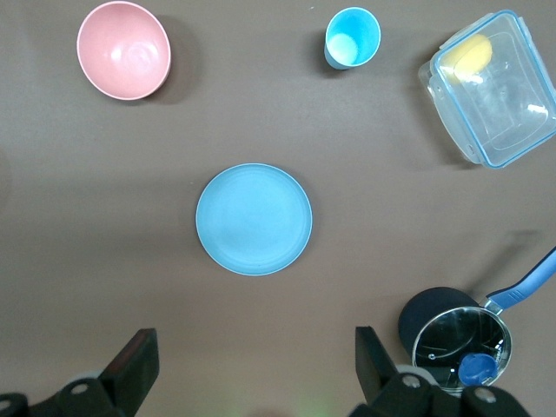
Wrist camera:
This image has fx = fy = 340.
claw alignment to the blue plate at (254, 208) - Left by 3.1 centimeters, then up by 1.1 centimeters
forward distance from the fingertips along the gripper's axis to the blue plate - 43.5 centimeters
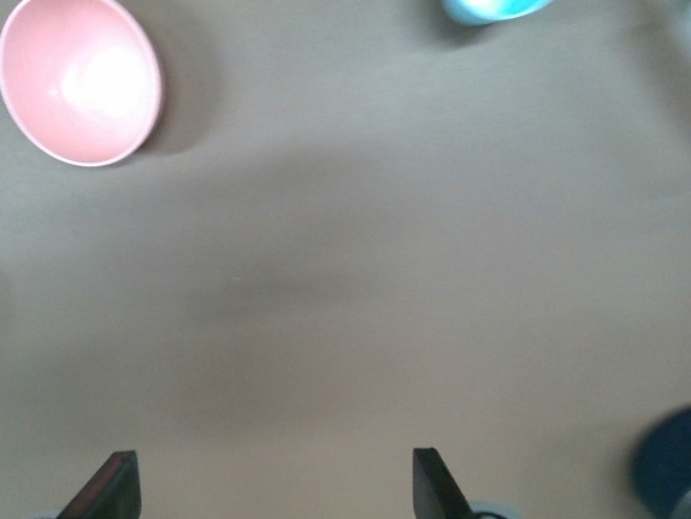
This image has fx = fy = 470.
claw alignment to the pink plate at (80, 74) - Left by 19.0 centimeters, then up by 21.8 centimeters
forward distance from the fingertips along the gripper's axis to the pink plate - 27.5 centimeters
